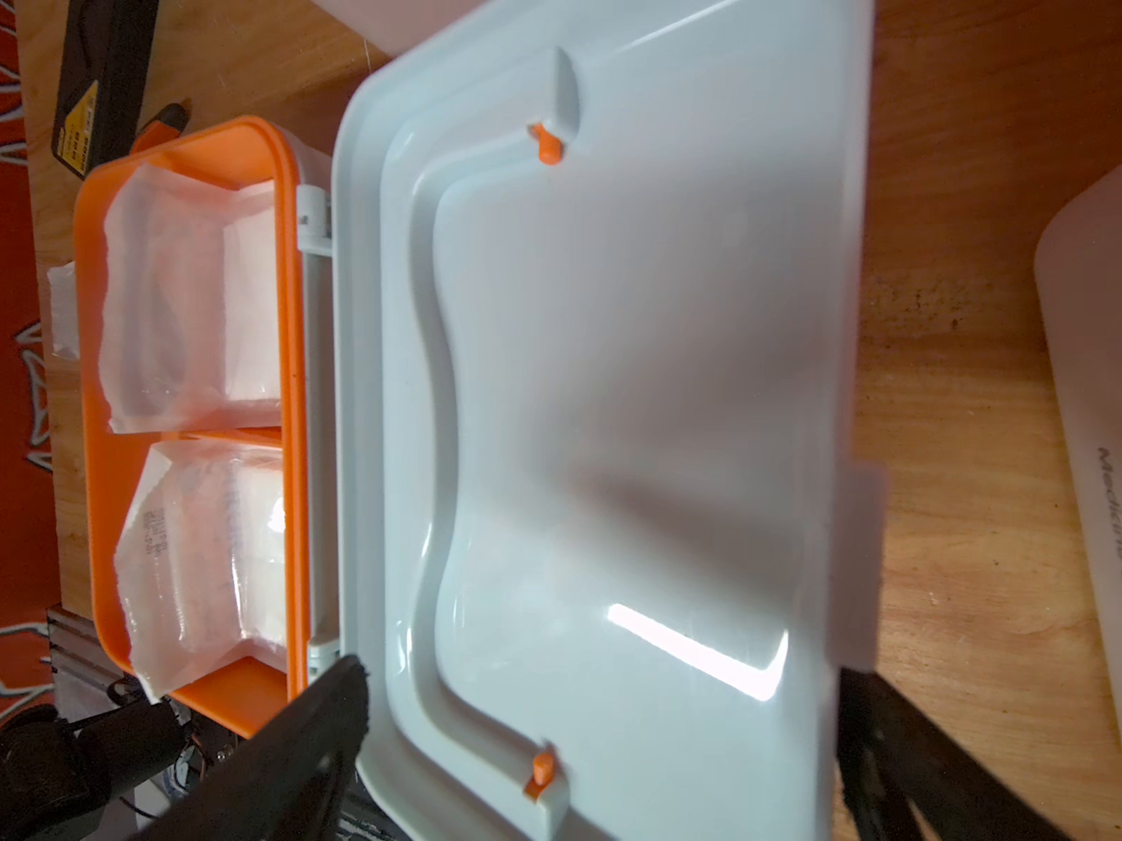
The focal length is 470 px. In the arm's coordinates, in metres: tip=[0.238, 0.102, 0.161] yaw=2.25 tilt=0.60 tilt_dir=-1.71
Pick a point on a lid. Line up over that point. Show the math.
Lid: pixel (610, 582)
Spot straight below the gripper: (649, 619)
Error right in the image ≈ -0.011 m
Error up in the image ≈ 0.007 m
Image right, in the arm's axes = (cos(yaw), sin(yaw)) = (cos(2.25), sin(2.25)) = (-0.628, 0.778)
Image up, in the arm's axes = (-sin(yaw), cos(yaw)) = (-0.778, -0.628)
Move = error right × image right + error up × image up = -0.011 × (-0.628, 0.778) + 0.007 × (-0.778, -0.628) = (0.001, -0.013) m
Target = tip + move = (0.238, 0.102) + (0.001, -0.013) = (0.239, 0.089) m
Length of the move = √(0.001² + (-0.013)²) = 0.013 m
Lined up before moving (within 0.02 m)? 0.013 < 0.02, so yes
